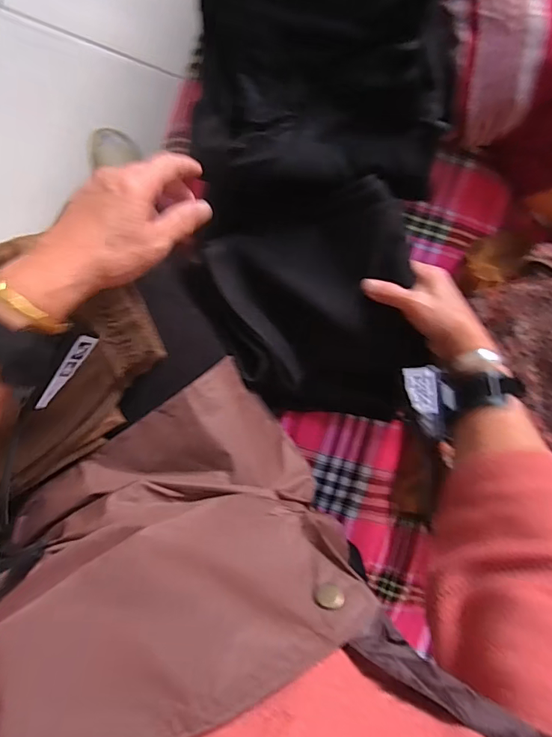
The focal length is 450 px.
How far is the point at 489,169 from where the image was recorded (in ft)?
1.736

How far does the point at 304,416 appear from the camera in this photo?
0.564 metres

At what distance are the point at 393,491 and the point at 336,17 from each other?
0.516 m

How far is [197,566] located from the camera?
27.4 cm

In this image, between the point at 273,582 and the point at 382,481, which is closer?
the point at 273,582

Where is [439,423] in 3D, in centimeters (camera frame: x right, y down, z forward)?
(14.8, 4.9, 43.1)

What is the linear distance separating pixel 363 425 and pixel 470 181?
31.6 cm

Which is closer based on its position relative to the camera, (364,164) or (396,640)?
(396,640)

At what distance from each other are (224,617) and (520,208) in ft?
1.763

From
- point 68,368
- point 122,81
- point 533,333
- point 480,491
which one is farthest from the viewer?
point 122,81

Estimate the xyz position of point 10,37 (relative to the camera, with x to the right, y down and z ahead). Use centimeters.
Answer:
(-54.0, -67.3, 83.4)

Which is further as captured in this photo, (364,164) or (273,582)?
(364,164)

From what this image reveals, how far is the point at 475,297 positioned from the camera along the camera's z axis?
515 mm

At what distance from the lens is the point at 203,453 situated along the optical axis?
0.415 metres

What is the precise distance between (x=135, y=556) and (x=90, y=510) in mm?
124

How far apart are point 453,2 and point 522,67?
0.333ft

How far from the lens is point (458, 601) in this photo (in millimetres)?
367

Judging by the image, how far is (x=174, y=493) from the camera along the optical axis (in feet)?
1.295

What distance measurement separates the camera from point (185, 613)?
244 mm

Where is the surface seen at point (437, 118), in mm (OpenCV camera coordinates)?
(157, -245, 436)

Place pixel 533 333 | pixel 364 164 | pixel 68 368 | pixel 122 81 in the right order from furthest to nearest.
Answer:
pixel 122 81
pixel 533 333
pixel 364 164
pixel 68 368

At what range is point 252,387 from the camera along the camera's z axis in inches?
18.42

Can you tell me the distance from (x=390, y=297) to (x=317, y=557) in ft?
0.902
